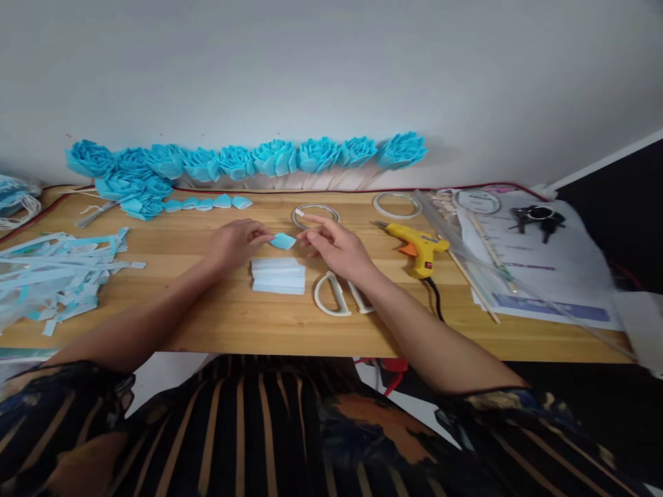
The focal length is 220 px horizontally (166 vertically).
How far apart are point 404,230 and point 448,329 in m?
0.207

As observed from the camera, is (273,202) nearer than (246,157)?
No

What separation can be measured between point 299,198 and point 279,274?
231mm

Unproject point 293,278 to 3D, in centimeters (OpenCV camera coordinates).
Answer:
(-5.7, 6.0, 32.2)

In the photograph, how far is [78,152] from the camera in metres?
0.216

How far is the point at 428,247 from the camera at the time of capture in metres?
0.414

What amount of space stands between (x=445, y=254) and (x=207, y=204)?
1.462 feet

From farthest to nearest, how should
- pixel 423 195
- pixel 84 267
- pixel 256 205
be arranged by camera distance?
pixel 423 195 → pixel 256 205 → pixel 84 267

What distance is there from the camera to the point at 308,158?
0.342m

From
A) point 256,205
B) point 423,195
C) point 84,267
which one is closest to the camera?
point 84,267

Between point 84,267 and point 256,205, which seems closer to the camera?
point 84,267

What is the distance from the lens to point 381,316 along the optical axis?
314 mm

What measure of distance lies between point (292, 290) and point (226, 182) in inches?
12.99

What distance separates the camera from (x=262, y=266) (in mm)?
323

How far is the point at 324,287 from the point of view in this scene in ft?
1.142

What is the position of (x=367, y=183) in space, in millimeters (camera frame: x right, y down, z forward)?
(70, -183, 498)

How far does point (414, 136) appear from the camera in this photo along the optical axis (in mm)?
368

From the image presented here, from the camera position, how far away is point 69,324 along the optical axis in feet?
0.705

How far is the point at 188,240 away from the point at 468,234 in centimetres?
49.1

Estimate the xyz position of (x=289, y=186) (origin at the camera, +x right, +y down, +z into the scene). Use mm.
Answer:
(-89, -173, 451)

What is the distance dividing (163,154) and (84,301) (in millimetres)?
324

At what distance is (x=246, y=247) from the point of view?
11.25 inches

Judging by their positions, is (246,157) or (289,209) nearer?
(246,157)
